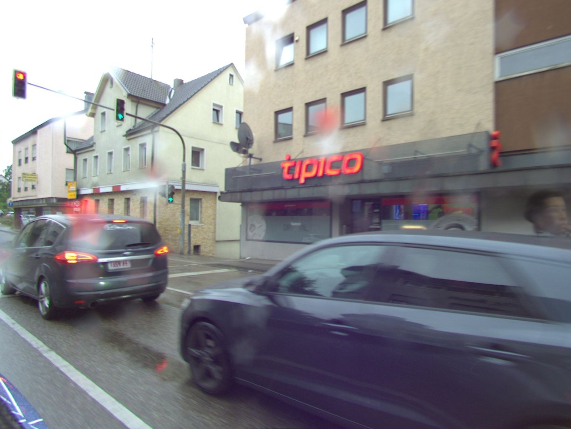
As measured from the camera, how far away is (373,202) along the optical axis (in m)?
11.4

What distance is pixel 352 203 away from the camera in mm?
11967

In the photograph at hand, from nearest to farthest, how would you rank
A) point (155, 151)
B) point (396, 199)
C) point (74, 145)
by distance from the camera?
point (396, 199) → point (155, 151) → point (74, 145)

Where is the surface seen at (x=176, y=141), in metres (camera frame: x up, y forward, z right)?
(3.87, 19.49, -5.95)

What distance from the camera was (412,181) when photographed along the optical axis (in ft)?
28.7

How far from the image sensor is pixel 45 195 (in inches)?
1225

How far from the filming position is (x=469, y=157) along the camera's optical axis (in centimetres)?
820

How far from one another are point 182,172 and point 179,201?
329 centimetres

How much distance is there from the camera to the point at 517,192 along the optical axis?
831 cm

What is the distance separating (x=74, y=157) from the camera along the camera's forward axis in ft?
103

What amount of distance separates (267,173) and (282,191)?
99 cm

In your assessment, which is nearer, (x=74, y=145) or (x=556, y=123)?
(x=556, y=123)

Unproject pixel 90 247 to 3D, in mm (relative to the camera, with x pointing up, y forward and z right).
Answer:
(-474, 5213, -2841)

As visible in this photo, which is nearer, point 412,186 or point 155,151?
point 412,186

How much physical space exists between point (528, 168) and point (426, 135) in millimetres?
2576

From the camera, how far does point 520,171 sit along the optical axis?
7.40 m

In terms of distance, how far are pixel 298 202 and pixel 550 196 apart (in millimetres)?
7197

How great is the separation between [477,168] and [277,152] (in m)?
7.11

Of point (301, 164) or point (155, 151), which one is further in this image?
point (155, 151)

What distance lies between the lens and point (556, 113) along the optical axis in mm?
7882

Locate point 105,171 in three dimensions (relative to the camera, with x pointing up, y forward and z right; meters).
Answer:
(2.73, 23.29, -11.71)

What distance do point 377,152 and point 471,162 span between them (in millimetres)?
2802

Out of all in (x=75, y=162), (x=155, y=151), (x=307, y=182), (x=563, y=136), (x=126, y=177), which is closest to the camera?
(x=563, y=136)
